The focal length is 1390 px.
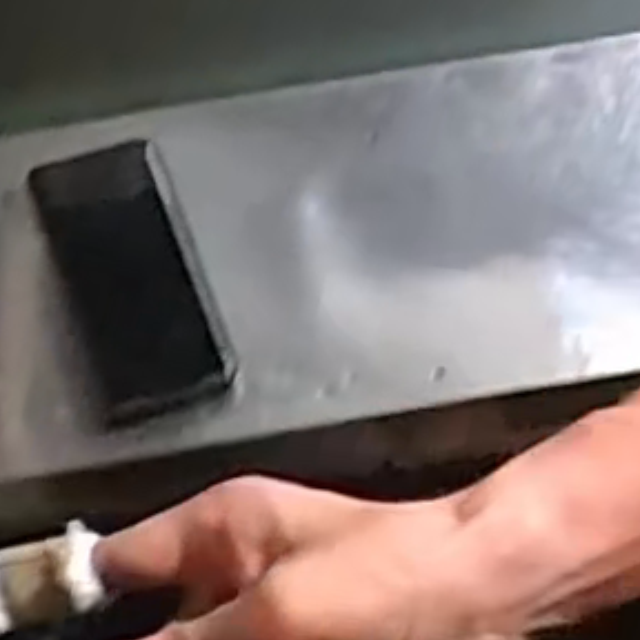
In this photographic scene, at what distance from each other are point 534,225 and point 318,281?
0.13m

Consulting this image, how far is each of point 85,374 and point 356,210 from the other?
0.19 meters

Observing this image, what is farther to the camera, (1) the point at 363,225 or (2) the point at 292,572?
(1) the point at 363,225

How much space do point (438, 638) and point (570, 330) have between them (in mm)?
375

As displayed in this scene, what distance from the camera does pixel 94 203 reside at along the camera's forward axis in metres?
0.82

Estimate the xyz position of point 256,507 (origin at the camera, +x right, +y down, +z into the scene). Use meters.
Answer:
(-0.021, 0.063, 0.461)

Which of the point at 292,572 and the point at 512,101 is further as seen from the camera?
the point at 512,101

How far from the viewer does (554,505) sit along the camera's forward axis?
0.45 m

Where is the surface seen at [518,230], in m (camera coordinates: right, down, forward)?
(0.115, -0.052, 0.813)

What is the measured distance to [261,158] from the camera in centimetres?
85.7

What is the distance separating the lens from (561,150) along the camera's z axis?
32.98 inches

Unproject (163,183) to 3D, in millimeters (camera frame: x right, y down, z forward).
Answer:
(-93, -81, 833)

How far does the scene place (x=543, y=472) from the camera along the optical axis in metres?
0.45

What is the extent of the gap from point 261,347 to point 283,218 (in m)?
0.09

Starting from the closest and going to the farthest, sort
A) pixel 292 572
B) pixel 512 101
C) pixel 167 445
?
pixel 292 572
pixel 167 445
pixel 512 101

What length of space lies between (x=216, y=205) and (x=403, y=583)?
44.1cm

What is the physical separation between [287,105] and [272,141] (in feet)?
0.09

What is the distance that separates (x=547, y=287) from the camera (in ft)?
2.60

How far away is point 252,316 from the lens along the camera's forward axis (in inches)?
30.87

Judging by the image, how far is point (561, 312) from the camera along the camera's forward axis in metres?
0.79

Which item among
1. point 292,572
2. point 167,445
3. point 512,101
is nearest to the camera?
point 292,572

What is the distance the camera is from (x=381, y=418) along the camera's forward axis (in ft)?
2.56
